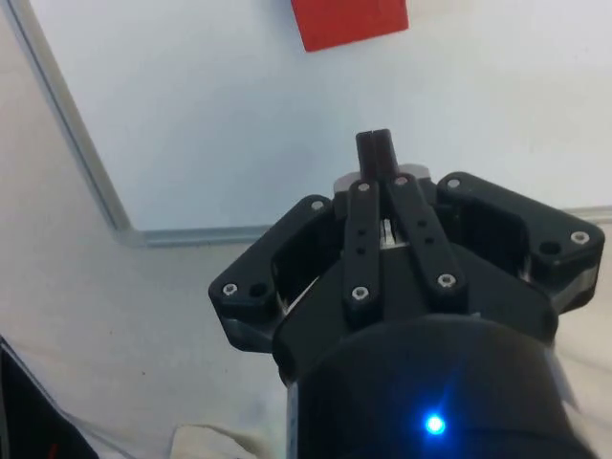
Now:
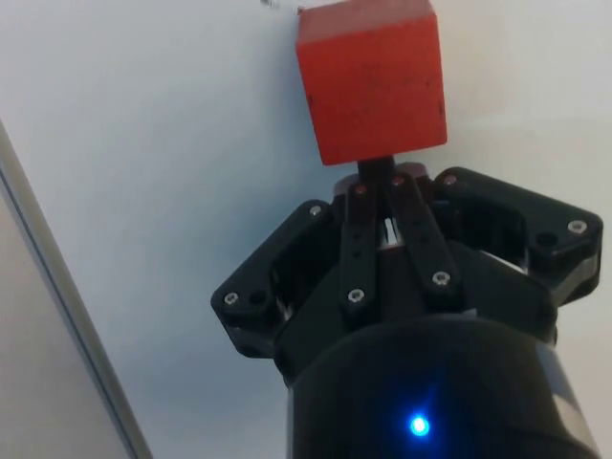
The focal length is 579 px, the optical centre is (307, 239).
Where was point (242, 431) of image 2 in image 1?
[191, 156]
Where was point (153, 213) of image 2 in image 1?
out of view
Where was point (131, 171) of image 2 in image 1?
out of view
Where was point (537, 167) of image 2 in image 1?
out of view
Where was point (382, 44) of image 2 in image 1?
out of view
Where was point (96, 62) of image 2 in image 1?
out of view
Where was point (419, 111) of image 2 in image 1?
out of view
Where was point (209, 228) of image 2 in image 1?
out of view
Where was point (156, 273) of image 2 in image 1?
out of view
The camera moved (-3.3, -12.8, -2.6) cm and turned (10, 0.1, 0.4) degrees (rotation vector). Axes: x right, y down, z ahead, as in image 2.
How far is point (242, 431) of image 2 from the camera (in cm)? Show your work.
In image 1: (191, 156)
Lens distortion: small
Corrected for the turn = (191, 156) rotated by (-10, -0.1, -0.4) degrees = (191, 258)
Shift in y = 258 − 431 = -173 px
Pixels from centre = 258 − 239 = 19 px
Depth = (focal length × move down − pixels from centre × move ahead) / shift = (579 × (-12.8) − 19 × (-2.6)) / (-173) = (-7411.2 − (-49.4)) / (-173) = -7361.8 / (-173) = 42.6 cm
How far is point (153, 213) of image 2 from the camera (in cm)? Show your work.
In image 1: out of view, so can't triangulate
Depth by eye ≈ 31.4 cm
